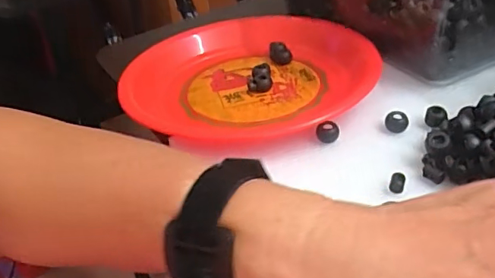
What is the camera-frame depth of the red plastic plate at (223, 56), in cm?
48.8
